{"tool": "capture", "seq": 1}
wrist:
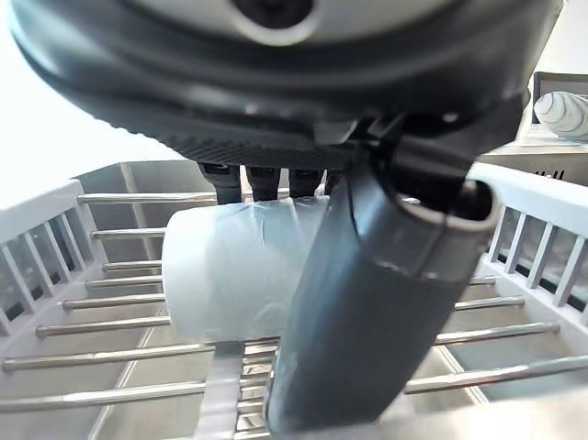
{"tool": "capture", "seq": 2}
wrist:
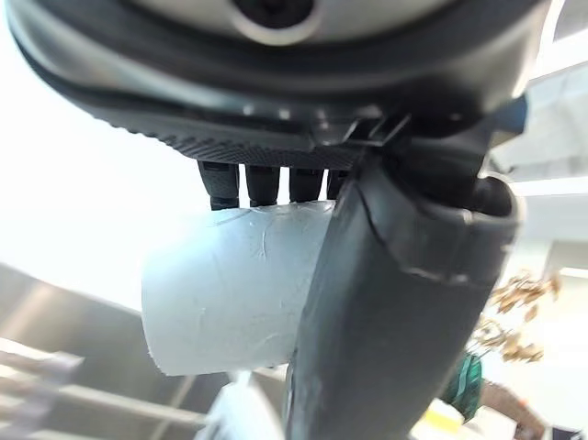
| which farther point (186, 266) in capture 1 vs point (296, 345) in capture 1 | point (186, 266) in capture 1 |
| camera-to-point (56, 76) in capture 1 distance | 4.9 cm |
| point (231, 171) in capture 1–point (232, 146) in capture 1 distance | 4.3 cm |
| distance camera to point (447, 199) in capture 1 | 5.9 cm |
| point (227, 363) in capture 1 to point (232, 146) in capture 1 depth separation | 3.6 cm |
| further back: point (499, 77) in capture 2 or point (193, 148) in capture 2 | point (193, 148) in capture 2 |
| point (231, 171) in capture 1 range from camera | 11.3 cm |
